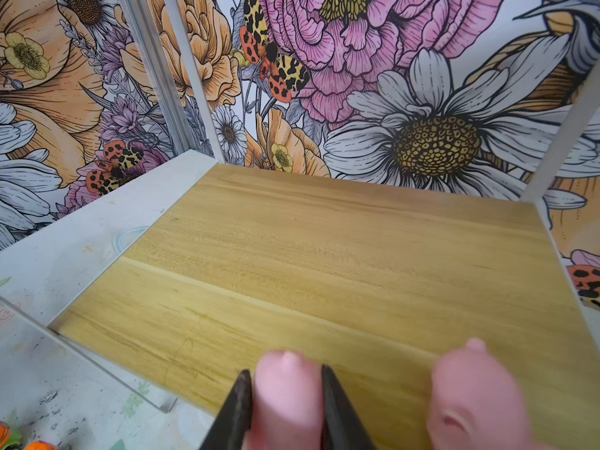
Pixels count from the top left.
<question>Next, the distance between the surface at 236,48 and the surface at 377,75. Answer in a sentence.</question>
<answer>The surface at 236,48 and the surface at 377,75 sit about 10.8 inches from each other.</answer>
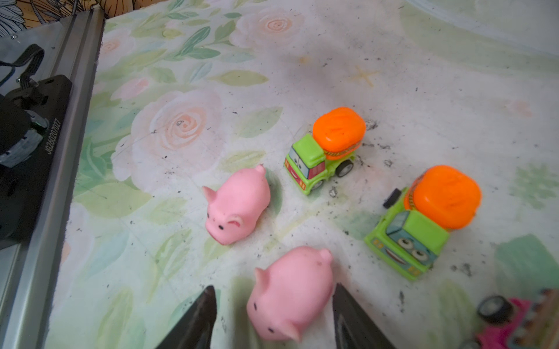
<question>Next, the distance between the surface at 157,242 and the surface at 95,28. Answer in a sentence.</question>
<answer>The surface at 157,242 and the surface at 95,28 sit about 15.1 inches from each other.</answer>
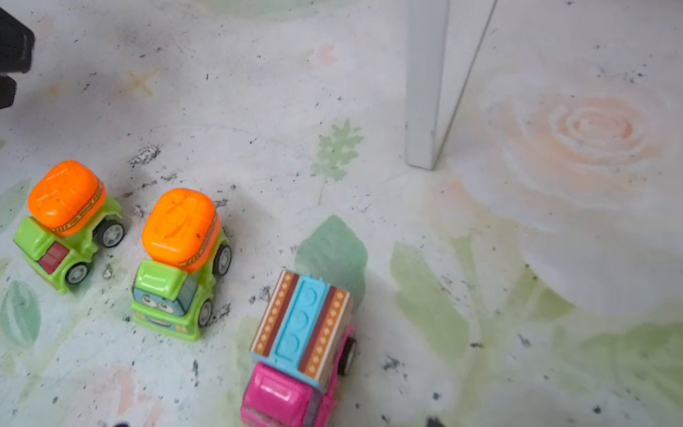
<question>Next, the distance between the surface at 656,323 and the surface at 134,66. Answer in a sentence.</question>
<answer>The surface at 656,323 and the surface at 134,66 sit about 11.3 inches from each other.</answer>
